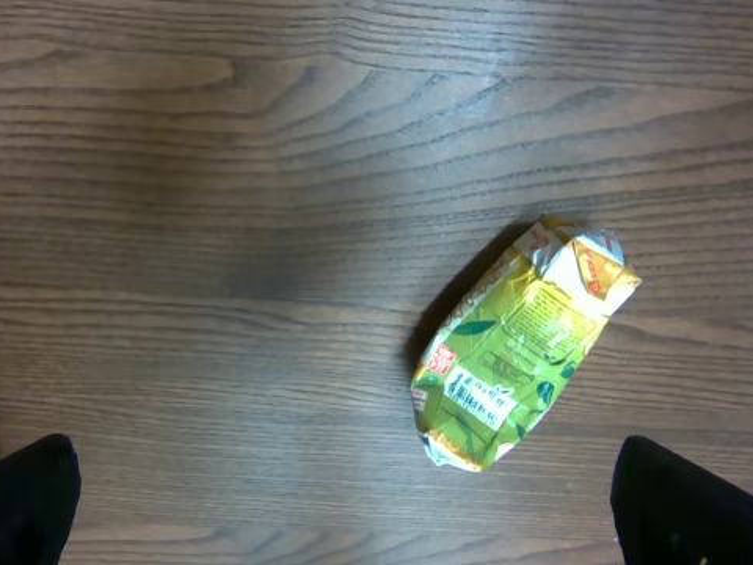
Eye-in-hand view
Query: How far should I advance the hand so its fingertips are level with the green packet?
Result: 5.4 inches
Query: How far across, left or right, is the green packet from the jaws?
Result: Right 3.2 inches
